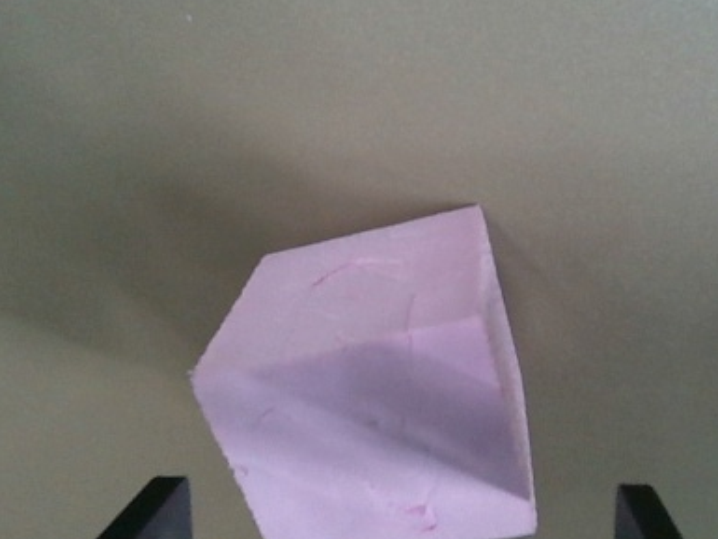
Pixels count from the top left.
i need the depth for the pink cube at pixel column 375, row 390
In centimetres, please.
14.4cm.
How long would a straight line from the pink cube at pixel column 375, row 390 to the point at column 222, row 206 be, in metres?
0.081m.
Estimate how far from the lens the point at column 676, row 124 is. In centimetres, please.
17.5cm.
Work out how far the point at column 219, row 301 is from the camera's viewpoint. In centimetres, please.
21.5cm.
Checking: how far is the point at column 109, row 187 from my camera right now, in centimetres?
20.3cm.
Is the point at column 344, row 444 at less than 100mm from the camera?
No.
